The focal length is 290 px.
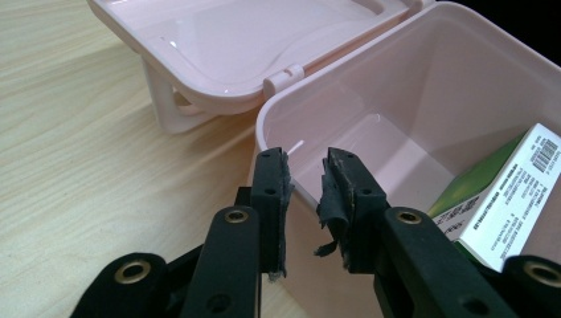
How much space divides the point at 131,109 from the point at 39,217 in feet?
0.358

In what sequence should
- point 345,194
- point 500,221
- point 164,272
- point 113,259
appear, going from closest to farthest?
point 164,272 < point 345,194 < point 500,221 < point 113,259

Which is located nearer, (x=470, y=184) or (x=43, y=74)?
(x=470, y=184)

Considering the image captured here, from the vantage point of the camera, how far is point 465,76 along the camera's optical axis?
23.7 centimetres

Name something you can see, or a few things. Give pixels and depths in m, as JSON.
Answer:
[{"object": "carton", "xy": [510, 192], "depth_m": 0.172}]

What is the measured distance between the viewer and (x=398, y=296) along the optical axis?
0.066 metres

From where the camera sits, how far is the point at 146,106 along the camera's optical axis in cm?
26.1

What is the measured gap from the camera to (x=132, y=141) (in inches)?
9.50

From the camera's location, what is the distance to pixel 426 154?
298 millimetres

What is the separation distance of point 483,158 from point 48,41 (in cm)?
42.5

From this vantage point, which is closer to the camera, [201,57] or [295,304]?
[201,57]

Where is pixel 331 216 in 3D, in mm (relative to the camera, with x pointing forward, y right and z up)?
(81, 14, -16)

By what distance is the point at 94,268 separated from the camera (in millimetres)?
189

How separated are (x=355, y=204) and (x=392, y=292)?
2.2 centimetres

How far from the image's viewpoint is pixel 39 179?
0.210m

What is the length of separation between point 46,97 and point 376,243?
0.292 metres

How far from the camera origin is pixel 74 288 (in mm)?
181

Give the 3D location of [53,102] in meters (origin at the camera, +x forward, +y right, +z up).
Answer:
(0.244, -0.194, 0.048)
